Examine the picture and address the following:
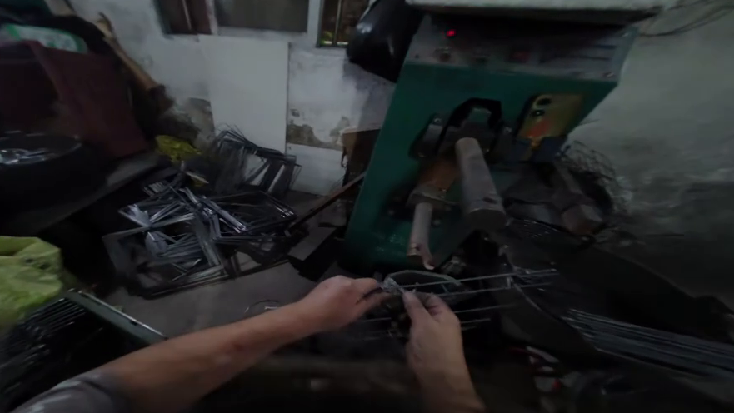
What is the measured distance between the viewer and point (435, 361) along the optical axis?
0.274m

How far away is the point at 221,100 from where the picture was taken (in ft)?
4.050

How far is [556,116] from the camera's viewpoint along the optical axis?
57.4 centimetres

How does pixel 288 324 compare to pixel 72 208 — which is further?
pixel 72 208

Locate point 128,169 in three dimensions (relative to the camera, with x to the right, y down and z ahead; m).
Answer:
(-1.079, -0.233, 1.001)

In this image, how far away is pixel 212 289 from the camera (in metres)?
0.932

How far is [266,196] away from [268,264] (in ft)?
1.650

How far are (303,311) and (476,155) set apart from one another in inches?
15.90

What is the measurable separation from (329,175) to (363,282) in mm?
1280

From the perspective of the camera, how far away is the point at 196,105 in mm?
1281

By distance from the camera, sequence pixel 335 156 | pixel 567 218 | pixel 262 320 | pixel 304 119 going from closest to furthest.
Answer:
pixel 262 320, pixel 567 218, pixel 304 119, pixel 335 156

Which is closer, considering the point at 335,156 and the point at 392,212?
the point at 392,212

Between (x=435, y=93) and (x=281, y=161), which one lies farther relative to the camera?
(x=281, y=161)

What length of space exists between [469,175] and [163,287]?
117.5cm

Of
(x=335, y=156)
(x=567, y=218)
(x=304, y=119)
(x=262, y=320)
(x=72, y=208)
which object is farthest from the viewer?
(x=335, y=156)

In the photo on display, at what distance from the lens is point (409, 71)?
0.553 m

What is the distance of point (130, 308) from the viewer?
0.773 metres

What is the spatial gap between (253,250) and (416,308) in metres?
1.005

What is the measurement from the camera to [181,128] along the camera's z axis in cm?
137.5

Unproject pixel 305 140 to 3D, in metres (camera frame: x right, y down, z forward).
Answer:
(-0.337, -0.476, 1.387)

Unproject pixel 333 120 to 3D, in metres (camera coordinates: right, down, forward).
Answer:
(-0.169, -0.567, 1.308)

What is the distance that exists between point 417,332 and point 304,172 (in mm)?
1365

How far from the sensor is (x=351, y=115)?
4.173 feet
